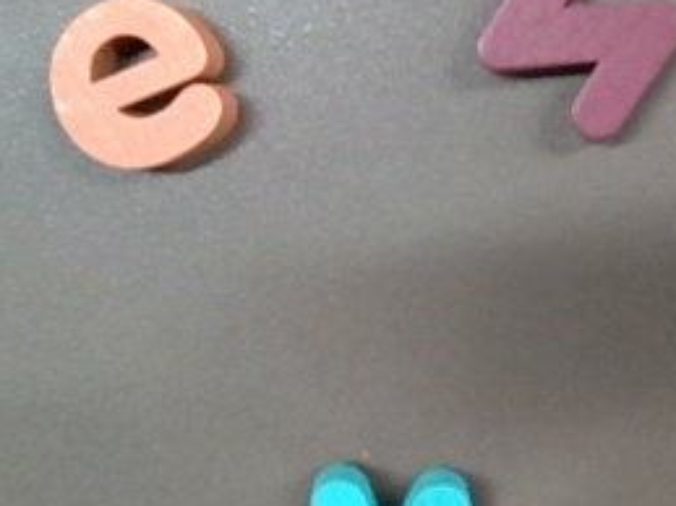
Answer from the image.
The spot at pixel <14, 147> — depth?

It's about 16.8 cm away.

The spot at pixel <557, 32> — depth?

It's about 14.1 cm away.

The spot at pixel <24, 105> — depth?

It's about 16.7 cm away.

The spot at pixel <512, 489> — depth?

It's about 15.7 cm away.

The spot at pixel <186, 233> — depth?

It's about 16.3 cm away.

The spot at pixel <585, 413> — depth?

It's about 15.4 cm away.

